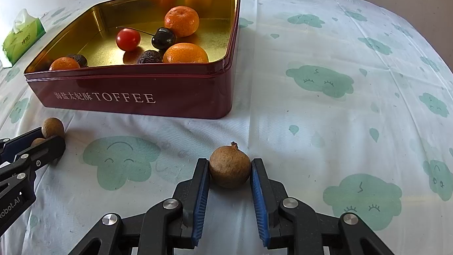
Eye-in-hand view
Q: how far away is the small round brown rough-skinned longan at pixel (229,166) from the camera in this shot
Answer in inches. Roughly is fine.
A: 4 in, roughly.
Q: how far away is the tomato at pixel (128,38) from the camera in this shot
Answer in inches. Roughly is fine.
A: 8 in, roughly.
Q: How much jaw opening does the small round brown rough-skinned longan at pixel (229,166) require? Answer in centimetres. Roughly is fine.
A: My estimate is 2 cm.
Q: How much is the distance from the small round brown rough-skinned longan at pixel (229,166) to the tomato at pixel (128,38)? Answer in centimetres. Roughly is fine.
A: I'd say 19 cm.
